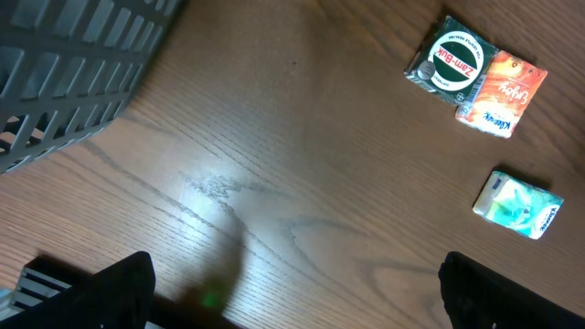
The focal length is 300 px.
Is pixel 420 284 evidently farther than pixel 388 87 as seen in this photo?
Yes

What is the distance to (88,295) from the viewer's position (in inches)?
2.80

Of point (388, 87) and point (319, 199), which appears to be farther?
point (319, 199)

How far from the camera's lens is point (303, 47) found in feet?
0.994

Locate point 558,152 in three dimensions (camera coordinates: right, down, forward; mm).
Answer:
(303, -15, 337)

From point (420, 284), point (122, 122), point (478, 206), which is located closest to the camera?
point (122, 122)

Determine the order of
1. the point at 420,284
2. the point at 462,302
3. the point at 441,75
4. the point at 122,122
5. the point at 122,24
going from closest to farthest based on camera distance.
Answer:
the point at 462,302, the point at 122,24, the point at 441,75, the point at 122,122, the point at 420,284

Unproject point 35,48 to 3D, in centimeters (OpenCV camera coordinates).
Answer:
(-12.0, -5.4, 13.5)

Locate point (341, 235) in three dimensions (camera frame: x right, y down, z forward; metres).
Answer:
(0.055, 0.083, 0.352)

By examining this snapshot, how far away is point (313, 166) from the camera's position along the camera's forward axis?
332 millimetres

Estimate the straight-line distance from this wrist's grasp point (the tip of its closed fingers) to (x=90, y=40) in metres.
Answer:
0.174

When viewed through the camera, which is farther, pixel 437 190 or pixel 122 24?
pixel 437 190

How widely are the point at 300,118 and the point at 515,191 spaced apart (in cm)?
24.4

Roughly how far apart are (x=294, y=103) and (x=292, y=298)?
238 mm

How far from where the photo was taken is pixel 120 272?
0.082 m

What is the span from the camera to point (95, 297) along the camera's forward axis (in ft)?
0.240

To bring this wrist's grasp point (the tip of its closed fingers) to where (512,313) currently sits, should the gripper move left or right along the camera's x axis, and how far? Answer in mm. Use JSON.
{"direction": "right", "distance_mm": 47}

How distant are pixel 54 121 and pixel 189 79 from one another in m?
0.143

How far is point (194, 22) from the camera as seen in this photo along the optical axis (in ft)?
0.966

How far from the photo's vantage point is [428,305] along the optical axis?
378 mm

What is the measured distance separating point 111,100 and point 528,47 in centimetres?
41.3

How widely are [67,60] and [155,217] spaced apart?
8.52 inches

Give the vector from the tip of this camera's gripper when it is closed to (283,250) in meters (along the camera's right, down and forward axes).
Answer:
(-0.012, 0.068, 0.259)

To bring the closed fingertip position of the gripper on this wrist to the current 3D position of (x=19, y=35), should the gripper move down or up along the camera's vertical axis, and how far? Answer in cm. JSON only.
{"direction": "up", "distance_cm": 8.8}

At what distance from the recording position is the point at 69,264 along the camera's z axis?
35.0cm

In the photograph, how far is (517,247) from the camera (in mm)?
363

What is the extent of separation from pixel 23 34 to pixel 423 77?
295mm
